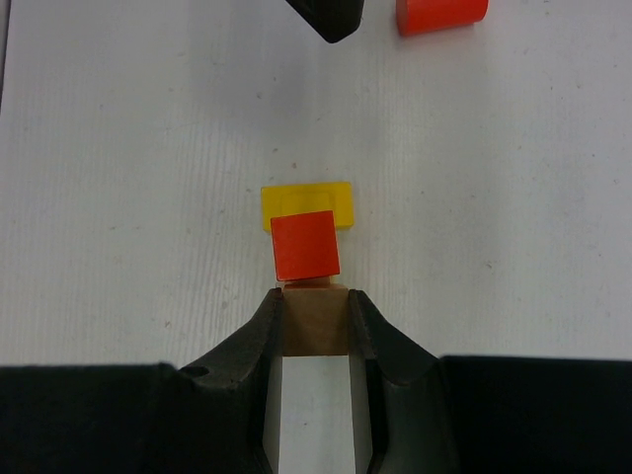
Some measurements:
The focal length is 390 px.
(1) Would pulling the red cylinder seen at (418,15) toward the plain brown block seen at (314,310) mean dragging it to the right in the image?
Solution: No
(2) Which direction, right or left, would the red cylinder seen at (418,15) need to go to end up on the other side of the plain brown block seen at (314,310) as seen by the camera?
Solution: Left
